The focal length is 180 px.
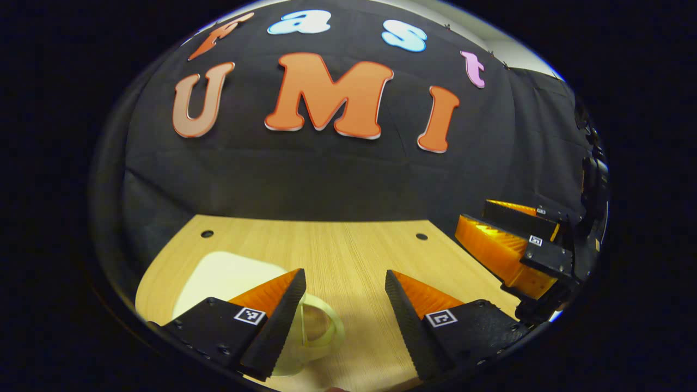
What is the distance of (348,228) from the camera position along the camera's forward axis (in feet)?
2.276

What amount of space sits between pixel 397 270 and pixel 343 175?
400 millimetres

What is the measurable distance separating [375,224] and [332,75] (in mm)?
664

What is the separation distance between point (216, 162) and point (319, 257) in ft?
1.680

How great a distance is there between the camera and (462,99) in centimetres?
51.3

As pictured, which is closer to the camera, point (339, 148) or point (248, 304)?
point (248, 304)

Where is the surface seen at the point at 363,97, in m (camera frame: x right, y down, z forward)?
(0.048, -0.358, 0.454)

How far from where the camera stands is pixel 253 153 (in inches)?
19.16

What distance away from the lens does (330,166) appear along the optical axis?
0.566 meters

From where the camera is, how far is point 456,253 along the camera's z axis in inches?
21.84

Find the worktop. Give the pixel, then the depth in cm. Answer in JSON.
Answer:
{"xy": [348, 245], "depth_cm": 59.0}

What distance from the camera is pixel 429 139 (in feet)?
1.883

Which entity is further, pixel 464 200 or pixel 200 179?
pixel 464 200

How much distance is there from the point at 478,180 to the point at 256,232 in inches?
38.56

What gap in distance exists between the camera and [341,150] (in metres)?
0.543

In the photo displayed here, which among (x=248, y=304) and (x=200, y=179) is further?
(x=200, y=179)

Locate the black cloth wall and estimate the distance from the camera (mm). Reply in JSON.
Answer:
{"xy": [326, 169], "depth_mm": 569}

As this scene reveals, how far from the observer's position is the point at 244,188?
54.7 cm

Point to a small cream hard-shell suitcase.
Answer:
(228, 275)

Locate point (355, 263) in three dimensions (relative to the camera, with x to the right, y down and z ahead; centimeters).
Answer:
(2.3, 22.4, 50.7)
